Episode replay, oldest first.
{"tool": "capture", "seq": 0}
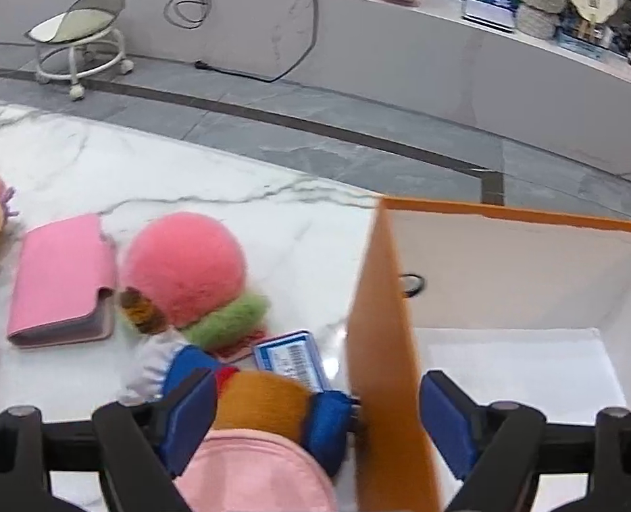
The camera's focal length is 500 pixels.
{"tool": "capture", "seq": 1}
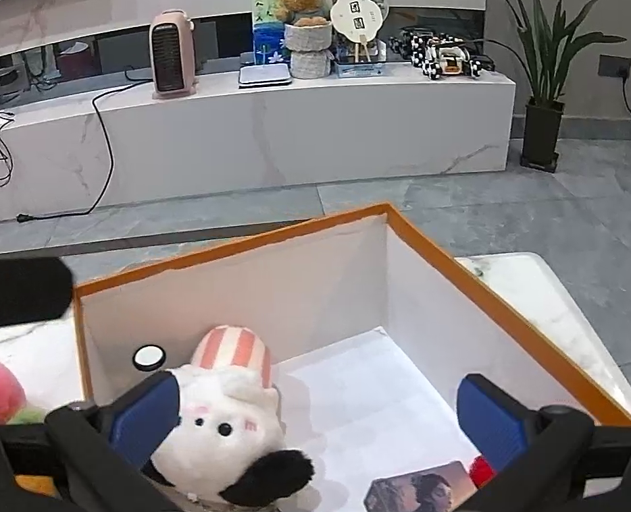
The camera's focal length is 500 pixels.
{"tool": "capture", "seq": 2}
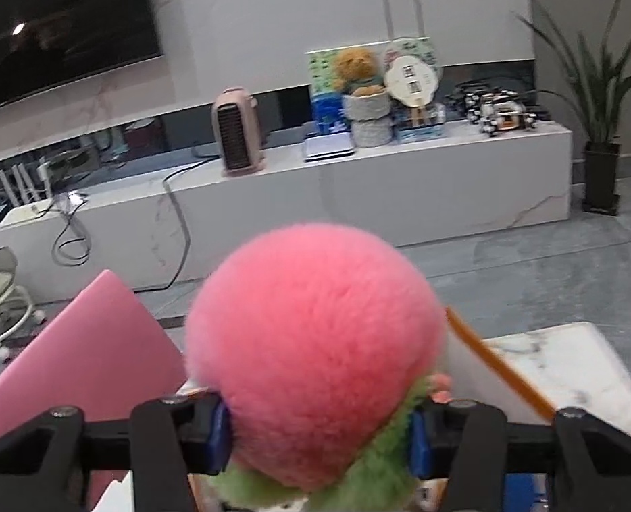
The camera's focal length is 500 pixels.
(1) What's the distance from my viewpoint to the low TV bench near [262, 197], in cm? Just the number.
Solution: 146.4
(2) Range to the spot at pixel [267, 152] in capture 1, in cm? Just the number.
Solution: 143.3
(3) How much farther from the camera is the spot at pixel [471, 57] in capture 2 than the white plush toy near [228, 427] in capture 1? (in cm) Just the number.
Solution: 127.5
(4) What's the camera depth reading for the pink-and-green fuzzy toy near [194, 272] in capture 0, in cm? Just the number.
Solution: 29.1
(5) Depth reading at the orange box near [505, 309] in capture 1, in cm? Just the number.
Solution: 25.0
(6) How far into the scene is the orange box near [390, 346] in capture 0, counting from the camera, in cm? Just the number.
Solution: 22.5
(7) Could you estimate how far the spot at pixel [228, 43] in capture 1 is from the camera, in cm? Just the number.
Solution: 152.8
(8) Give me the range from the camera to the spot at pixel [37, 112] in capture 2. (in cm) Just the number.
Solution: 155.5
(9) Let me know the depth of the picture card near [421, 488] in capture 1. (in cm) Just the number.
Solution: 24.6
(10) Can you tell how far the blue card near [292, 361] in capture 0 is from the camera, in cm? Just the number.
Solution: 31.5
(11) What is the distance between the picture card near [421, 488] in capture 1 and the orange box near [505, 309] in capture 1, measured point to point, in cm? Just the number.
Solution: 10.5
